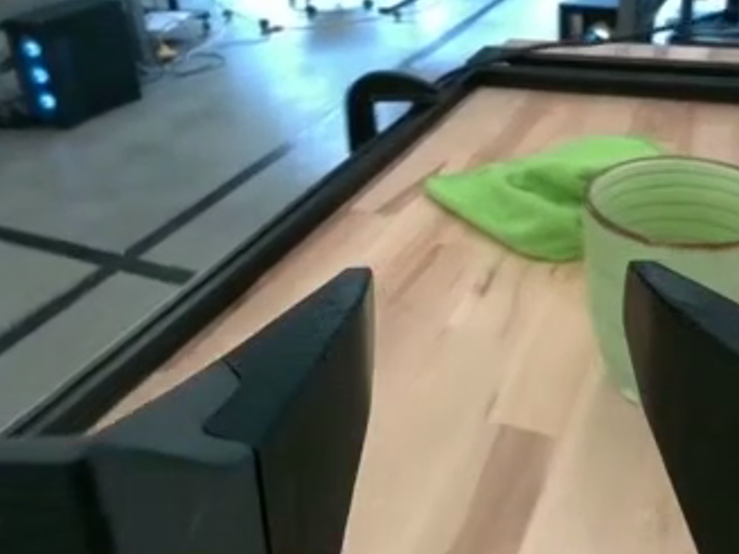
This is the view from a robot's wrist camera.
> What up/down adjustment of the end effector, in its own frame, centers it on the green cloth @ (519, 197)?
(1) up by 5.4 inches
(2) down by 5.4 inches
2
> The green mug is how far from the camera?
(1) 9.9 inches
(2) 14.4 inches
2
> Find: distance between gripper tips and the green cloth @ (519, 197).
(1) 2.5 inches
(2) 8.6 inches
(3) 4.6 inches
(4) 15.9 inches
4
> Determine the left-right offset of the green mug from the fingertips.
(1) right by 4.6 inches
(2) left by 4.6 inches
1
